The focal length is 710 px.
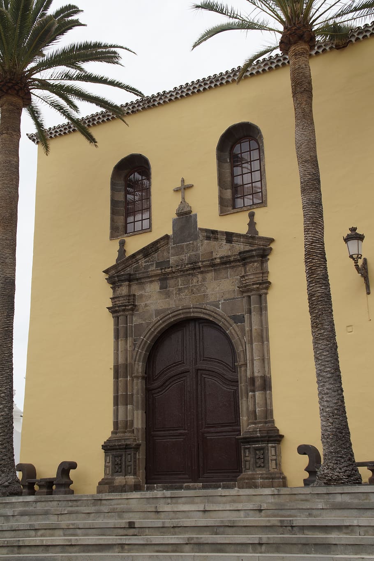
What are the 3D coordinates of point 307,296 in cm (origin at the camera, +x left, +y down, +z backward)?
(-203, 26, -1203)

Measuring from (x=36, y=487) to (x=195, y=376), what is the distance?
3.79 meters

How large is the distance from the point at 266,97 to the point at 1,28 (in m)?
5.05

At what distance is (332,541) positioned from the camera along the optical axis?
7.46 m

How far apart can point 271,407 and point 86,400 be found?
386cm

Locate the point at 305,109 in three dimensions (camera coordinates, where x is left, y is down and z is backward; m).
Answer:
(-1.91, -2.76, -11.51)

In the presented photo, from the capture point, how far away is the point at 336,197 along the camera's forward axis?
12.3m

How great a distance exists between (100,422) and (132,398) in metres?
0.80

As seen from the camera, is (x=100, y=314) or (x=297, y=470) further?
(x=100, y=314)

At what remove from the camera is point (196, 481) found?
12.6 metres

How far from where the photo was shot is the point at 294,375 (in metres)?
11.9

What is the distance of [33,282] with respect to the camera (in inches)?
610

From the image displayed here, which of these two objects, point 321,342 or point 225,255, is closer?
point 321,342

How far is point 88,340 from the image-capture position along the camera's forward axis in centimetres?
1423

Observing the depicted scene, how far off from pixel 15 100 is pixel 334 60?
596 cm

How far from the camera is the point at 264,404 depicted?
11977 millimetres

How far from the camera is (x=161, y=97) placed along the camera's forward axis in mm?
14805

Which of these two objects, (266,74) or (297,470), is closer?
(297,470)

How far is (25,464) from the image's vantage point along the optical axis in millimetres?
13727

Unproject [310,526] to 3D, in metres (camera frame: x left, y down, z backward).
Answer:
(-1.35, 2.70, -7.82)

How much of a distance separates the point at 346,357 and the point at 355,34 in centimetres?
577
